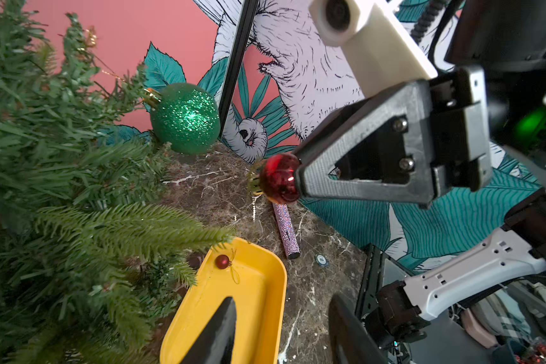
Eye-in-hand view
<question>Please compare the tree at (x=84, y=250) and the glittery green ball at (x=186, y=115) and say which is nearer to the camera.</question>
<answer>the tree</answer>
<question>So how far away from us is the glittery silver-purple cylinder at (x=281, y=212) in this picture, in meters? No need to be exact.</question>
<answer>about 0.63 m</answer>
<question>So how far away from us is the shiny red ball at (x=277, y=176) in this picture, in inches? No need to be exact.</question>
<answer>about 4 in</answer>
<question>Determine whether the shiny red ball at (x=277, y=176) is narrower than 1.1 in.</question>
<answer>yep</answer>
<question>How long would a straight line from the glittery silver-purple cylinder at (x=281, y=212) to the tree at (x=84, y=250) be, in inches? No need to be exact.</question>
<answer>about 20 in</answer>
